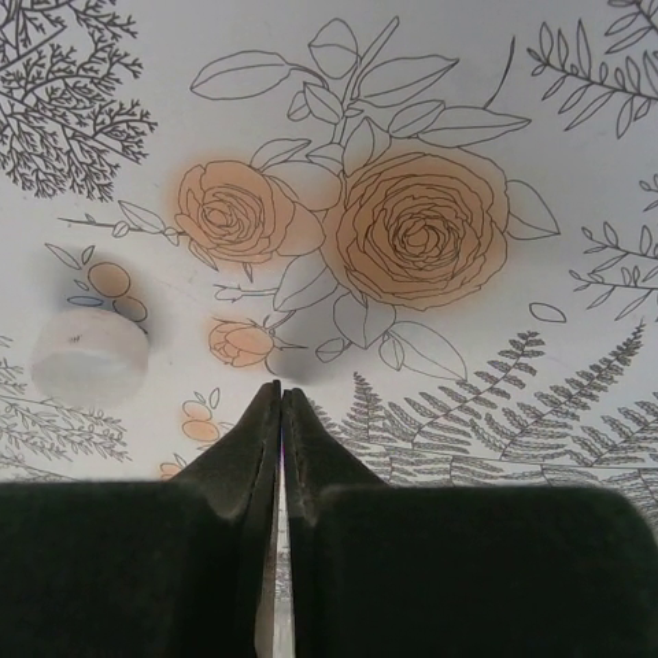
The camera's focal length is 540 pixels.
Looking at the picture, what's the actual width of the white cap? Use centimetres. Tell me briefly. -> Approximately 3.2 centimetres.
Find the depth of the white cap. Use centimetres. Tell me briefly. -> Around 14.5 centimetres.
